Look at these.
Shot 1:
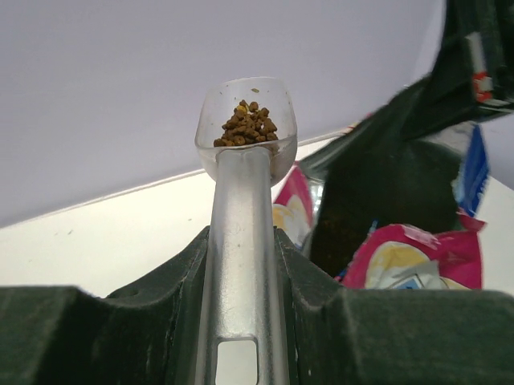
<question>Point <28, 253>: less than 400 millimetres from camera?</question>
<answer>No</answer>
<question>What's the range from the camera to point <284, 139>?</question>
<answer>167 millimetres</answer>
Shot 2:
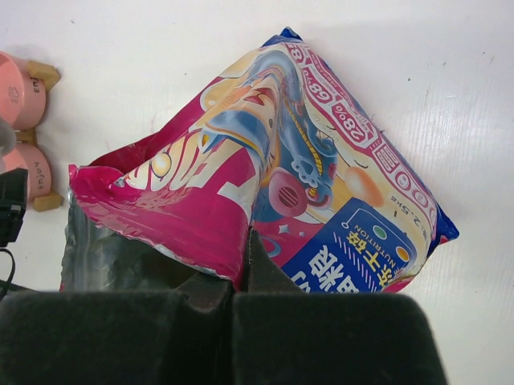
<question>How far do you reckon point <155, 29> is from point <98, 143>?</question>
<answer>208 millimetres</answer>
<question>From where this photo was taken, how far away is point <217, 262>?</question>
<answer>99 millimetres</answer>
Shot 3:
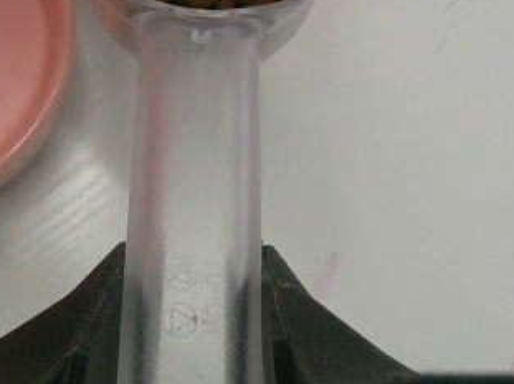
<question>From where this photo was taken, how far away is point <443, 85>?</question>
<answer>296 millimetres</answer>
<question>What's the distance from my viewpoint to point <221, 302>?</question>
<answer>116 millimetres</answer>
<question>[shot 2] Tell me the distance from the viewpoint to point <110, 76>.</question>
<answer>503 millimetres</answer>
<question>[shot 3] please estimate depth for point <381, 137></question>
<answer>284 millimetres</answer>
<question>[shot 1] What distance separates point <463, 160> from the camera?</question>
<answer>233 millimetres</answer>
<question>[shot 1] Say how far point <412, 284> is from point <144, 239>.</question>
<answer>483 millimetres</answer>
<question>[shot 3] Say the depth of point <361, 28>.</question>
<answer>289 millimetres</answer>
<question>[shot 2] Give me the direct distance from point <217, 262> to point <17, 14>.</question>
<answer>690 millimetres</answer>
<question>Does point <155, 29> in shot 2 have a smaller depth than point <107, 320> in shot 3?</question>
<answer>No</answer>
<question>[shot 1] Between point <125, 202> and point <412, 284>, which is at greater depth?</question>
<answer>Point <125, 202></answer>
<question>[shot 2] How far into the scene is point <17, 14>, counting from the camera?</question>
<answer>545 millimetres</answer>
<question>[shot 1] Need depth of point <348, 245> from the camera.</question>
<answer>235 millimetres</answer>
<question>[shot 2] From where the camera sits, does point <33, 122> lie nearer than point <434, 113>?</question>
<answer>No</answer>
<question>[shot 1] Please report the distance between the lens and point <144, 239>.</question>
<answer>589 millimetres</answer>
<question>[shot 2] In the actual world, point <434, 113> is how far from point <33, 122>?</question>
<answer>620 millimetres</answer>
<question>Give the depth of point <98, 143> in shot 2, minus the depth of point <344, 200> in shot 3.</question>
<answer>252 millimetres</answer>
